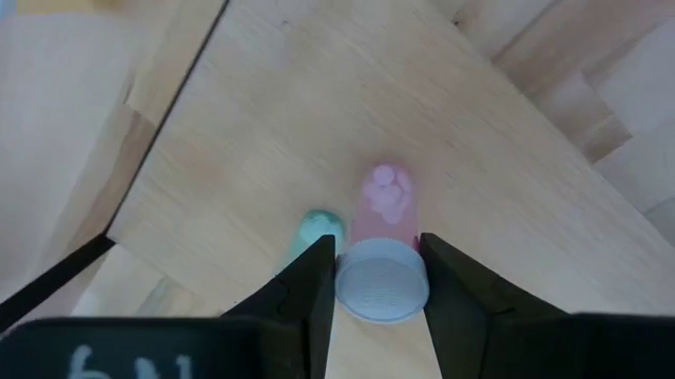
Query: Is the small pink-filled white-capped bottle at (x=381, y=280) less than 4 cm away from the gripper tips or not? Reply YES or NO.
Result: YES
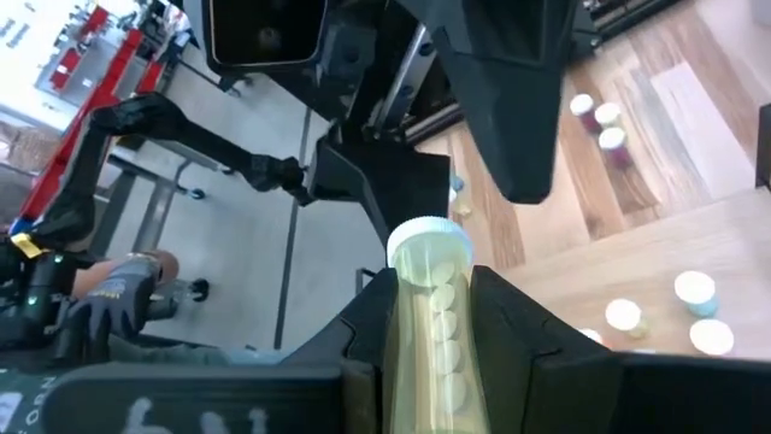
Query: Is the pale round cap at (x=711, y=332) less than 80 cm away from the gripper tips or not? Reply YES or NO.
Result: YES
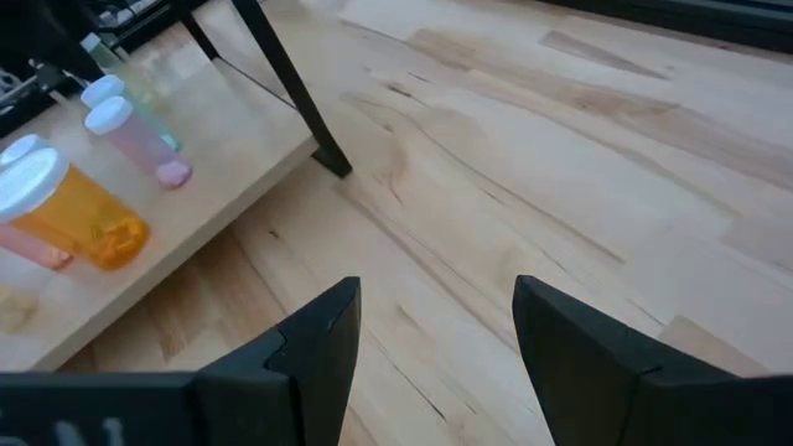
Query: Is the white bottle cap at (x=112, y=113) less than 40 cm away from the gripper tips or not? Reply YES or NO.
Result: YES
